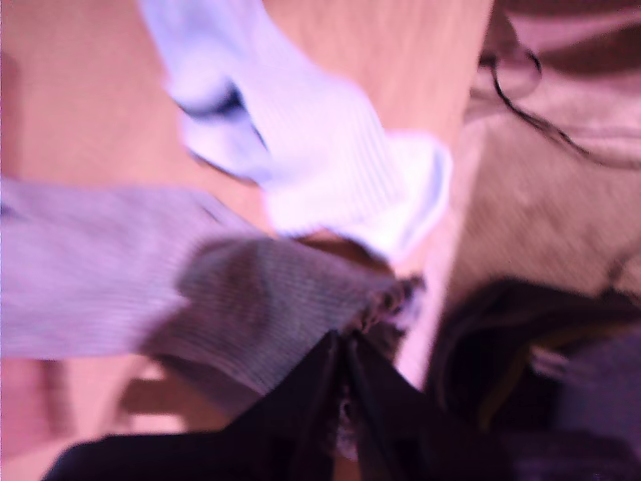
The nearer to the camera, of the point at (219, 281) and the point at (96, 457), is the point at (96, 457).
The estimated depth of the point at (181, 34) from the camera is 18.7cm.
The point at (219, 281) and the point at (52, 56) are 13.0cm apart.
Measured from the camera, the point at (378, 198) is 17.9cm away.
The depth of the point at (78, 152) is 18.9cm.
